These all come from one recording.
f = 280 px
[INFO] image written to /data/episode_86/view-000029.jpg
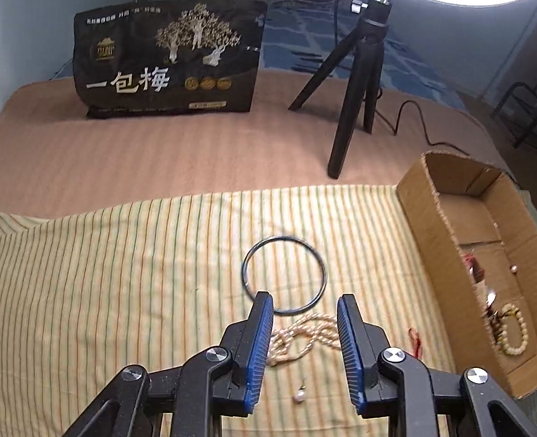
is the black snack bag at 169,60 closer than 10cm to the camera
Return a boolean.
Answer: False
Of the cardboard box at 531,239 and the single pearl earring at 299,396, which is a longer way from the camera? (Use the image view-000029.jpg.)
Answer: The cardboard box
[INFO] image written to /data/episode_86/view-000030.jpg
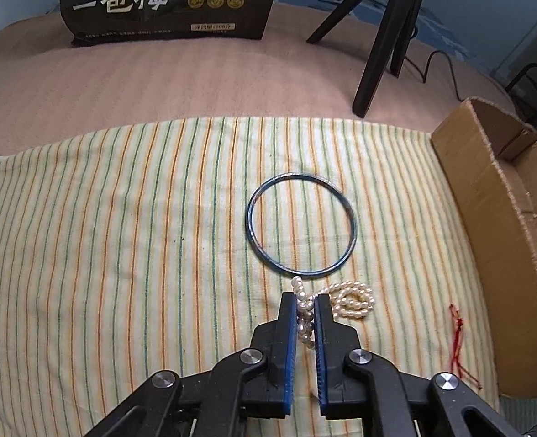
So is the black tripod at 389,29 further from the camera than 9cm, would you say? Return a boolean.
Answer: True
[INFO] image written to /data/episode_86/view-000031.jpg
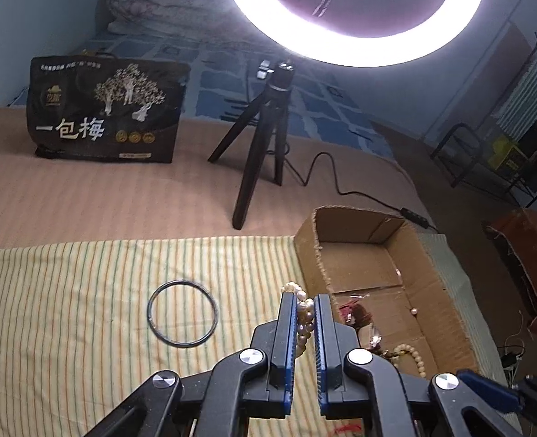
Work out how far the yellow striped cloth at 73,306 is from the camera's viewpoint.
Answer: ~22cm
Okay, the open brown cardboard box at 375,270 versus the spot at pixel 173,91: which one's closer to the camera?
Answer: The spot at pixel 173,91
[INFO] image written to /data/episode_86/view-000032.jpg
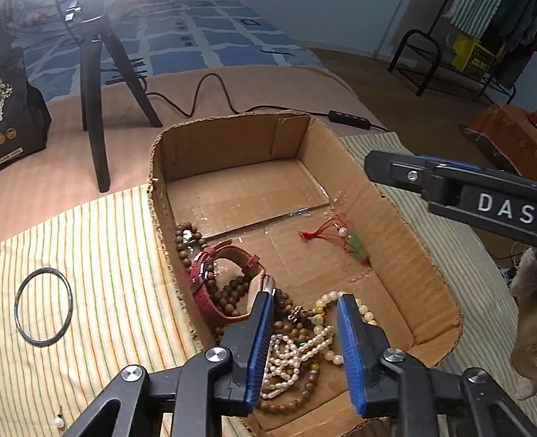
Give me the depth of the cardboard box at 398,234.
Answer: ~22cm
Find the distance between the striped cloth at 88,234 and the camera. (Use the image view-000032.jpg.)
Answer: ~22cm
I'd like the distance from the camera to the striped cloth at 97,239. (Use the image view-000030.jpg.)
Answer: ~14cm
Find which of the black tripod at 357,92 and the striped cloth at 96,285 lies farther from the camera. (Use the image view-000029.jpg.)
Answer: The black tripod
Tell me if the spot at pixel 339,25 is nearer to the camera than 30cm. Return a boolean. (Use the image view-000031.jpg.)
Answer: True
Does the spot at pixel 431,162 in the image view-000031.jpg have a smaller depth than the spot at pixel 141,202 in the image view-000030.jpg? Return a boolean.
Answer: False
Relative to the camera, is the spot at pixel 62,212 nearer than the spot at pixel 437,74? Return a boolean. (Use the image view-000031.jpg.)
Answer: True
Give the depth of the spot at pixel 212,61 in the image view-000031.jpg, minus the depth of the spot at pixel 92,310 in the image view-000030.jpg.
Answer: 63cm
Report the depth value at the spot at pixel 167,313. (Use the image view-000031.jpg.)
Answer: ~25cm
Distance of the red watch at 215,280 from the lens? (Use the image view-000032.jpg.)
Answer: ~22cm
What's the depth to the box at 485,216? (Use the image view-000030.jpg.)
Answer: ~16cm
